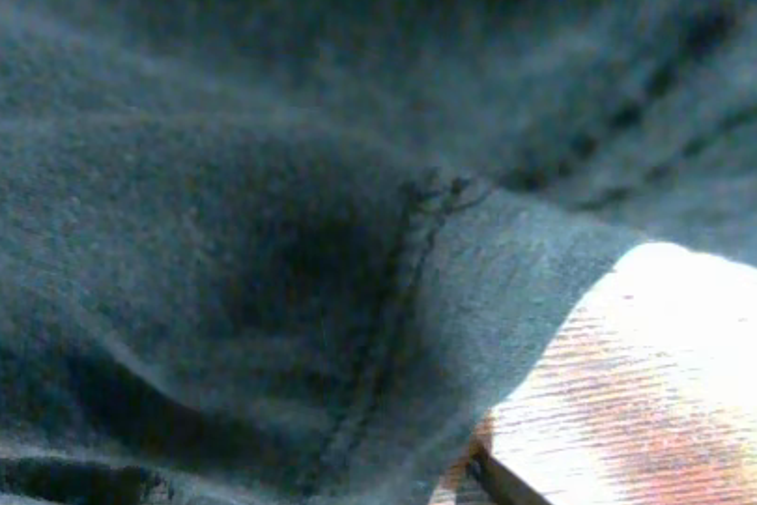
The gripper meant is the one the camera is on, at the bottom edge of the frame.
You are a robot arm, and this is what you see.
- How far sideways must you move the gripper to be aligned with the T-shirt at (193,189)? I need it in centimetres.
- Left 1.3 centimeters
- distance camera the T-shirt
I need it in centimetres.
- 6.6 centimeters
